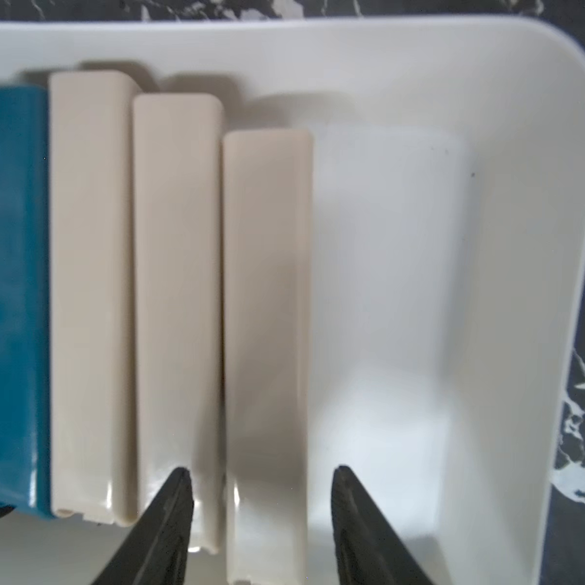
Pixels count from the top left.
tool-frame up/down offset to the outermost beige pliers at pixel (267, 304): up: 1.7 inches
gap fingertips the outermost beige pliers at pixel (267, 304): 1.9 inches
